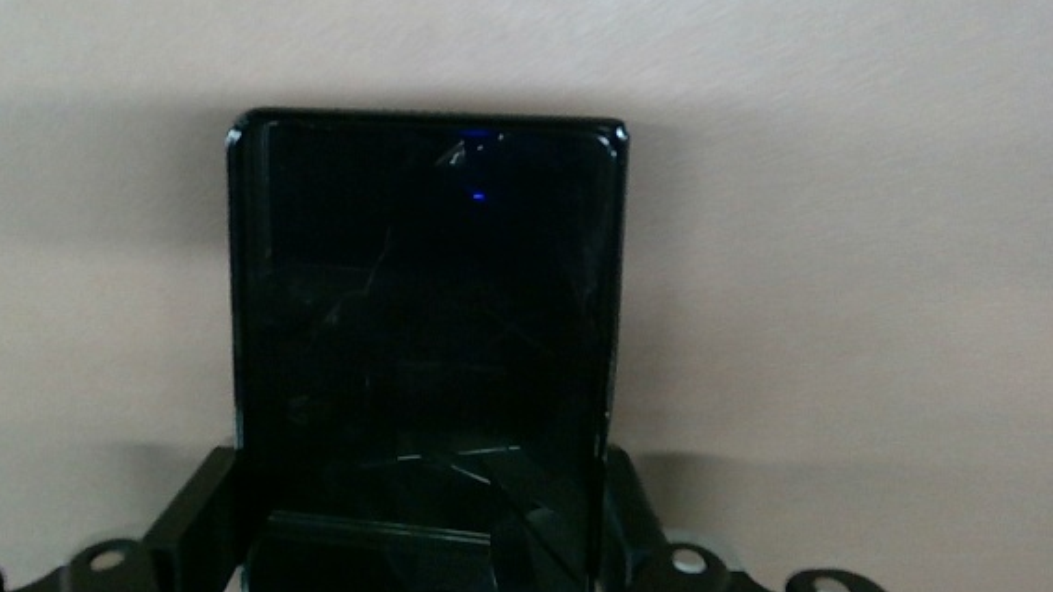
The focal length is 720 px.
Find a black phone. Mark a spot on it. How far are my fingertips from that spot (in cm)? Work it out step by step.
Where the fingertips would meet: at (419, 476), depth: about 16.4 cm
Black phone: at (428, 260), depth: about 12.5 cm
Ahead = object depth - fingertip depth = 12.5 - 16.4 = -3.9 cm
Right of the fingertips: about 0.4 cm
Down from the fingertips: about -5.3 cm
Straight-line distance = sqrt(ahead^2 + right^2 + down^2) = sqrt((-3.9)^2 + 0.4^2 + (-5.3)^2) = 6.6 cm
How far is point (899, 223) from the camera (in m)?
0.134
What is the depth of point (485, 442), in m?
0.130
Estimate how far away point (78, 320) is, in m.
0.145
